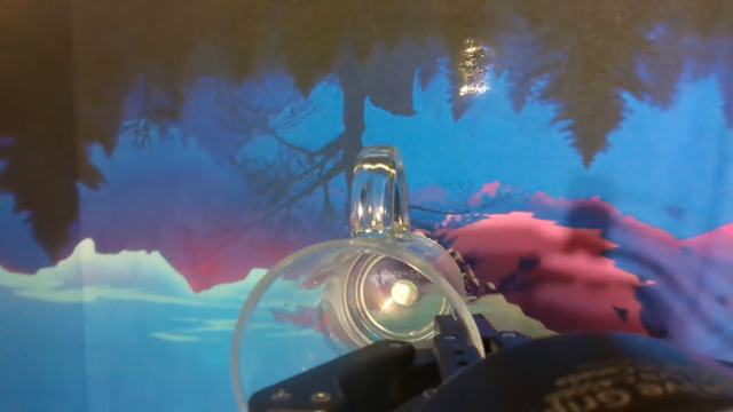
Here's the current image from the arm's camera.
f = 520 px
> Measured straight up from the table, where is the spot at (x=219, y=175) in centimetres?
0 cm
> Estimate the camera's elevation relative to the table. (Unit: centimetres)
36 cm
